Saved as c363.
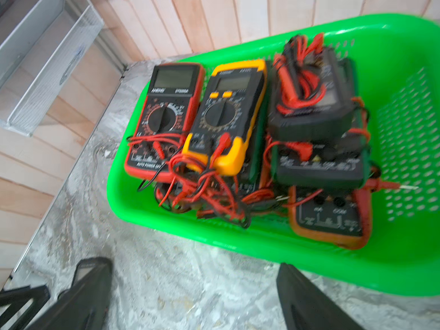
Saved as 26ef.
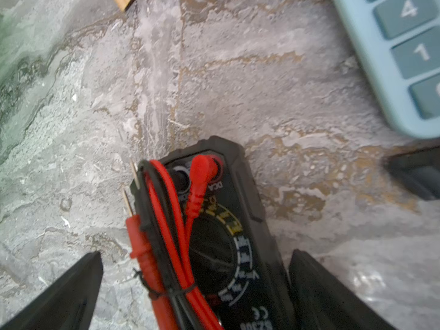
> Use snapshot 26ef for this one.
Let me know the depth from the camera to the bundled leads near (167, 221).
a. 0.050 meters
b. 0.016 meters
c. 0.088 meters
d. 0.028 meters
c
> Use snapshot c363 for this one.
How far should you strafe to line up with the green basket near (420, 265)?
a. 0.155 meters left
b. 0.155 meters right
b
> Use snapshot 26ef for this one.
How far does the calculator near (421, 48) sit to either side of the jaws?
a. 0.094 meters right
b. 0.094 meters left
a
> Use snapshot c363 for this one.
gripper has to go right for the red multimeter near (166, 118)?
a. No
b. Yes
a
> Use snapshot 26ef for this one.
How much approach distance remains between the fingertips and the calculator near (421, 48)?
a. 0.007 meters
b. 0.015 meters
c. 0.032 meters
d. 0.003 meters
c
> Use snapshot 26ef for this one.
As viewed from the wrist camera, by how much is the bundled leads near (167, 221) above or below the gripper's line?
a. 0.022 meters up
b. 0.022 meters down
a
